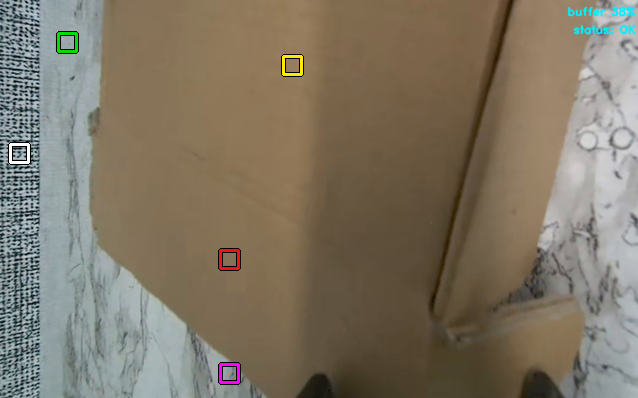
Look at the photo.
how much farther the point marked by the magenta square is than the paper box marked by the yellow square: 4.1 inches
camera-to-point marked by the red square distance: 5.4 inches
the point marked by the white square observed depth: 16.2 inches
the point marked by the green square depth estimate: 13.1 inches
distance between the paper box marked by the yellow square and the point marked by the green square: 11.4 inches
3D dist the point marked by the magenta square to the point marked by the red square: 3.6 inches
